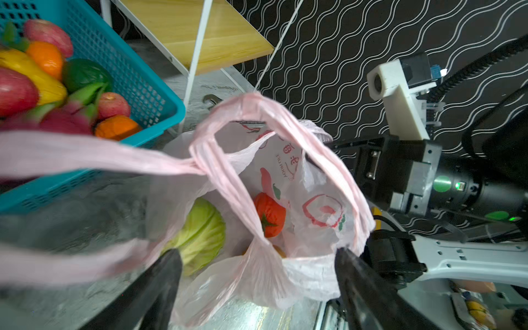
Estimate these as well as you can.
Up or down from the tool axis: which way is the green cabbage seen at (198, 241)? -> Down
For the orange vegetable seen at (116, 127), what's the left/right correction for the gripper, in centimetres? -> Left 21 centimetres
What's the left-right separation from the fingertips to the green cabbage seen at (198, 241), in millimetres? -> Left 81 millimetres
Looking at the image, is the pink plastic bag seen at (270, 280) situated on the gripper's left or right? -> Right
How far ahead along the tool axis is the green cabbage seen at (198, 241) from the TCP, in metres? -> 0.12 metres
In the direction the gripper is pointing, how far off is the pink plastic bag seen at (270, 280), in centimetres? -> 5 centimetres
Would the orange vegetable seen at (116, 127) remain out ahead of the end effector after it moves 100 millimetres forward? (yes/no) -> Yes
